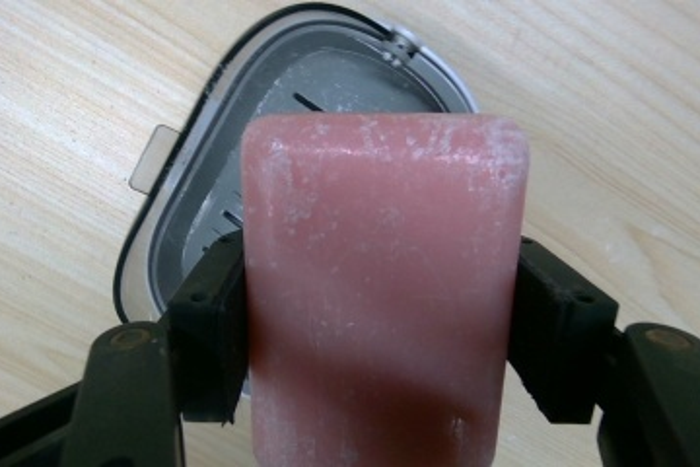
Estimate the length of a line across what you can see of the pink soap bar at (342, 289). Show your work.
True size: about 4.9 cm
Edge pixels: (249, 289), (512, 289)
Size in pixels = 512 - 249 = 263 px
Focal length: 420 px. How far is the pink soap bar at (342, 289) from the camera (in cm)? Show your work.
Depth = focal length * true size / size in pixels = 420 * 4.9 / 263 = 7.8 cm
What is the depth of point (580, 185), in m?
0.177
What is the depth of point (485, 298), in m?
0.076
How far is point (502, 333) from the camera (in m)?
0.079
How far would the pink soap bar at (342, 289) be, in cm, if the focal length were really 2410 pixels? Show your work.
Depth = focal length * true size / size in pixels = 2410 * 4.9 / 263 = 44.9 cm
